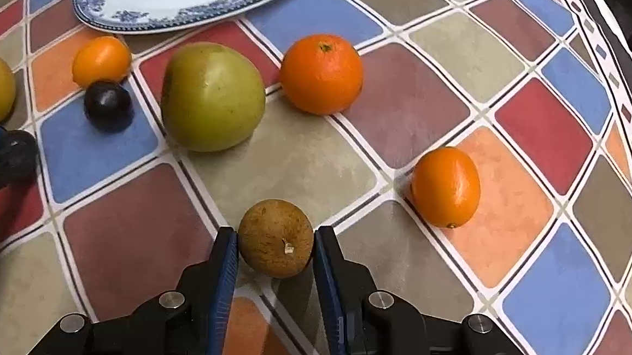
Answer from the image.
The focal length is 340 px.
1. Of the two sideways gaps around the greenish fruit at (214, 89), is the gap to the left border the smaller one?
yes
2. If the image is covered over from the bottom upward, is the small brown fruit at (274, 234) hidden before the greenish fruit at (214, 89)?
yes
